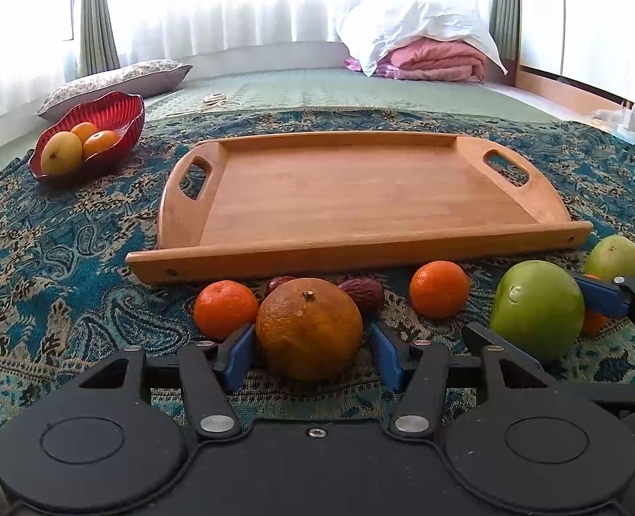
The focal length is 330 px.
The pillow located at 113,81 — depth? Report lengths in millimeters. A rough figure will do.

1008 millimeters

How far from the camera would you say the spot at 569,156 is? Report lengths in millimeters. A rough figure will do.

483 millimeters

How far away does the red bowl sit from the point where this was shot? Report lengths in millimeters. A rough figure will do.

432 millimeters

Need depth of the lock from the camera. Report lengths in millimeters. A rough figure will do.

lock not visible

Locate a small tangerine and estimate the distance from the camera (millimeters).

225,308, 164 millimeters

